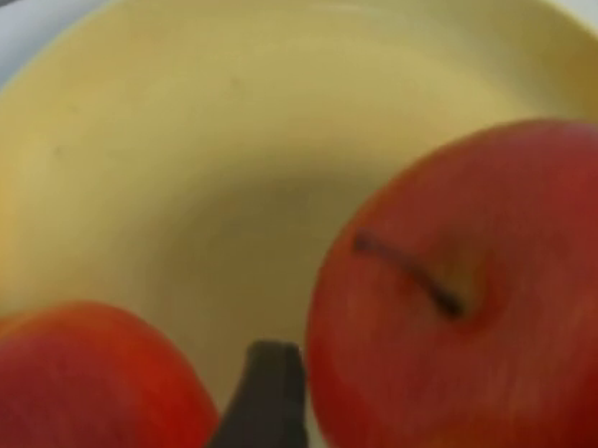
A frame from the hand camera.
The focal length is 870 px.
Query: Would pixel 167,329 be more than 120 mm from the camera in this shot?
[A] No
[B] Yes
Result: B
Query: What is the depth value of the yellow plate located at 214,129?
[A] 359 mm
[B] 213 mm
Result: B
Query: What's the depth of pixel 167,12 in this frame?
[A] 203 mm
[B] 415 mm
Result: A
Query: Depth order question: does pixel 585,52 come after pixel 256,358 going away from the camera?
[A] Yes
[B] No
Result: A
